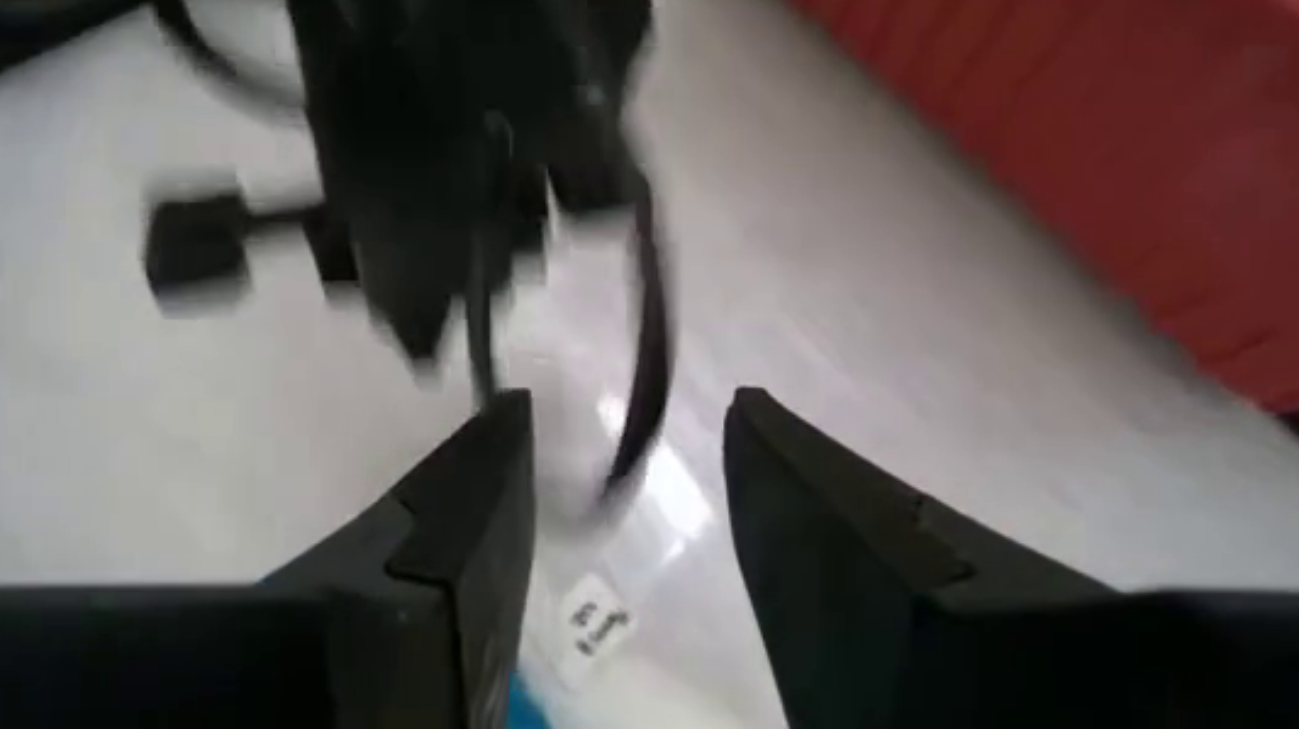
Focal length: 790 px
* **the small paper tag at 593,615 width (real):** 4 centimetres.
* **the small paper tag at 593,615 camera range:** 43 centimetres.
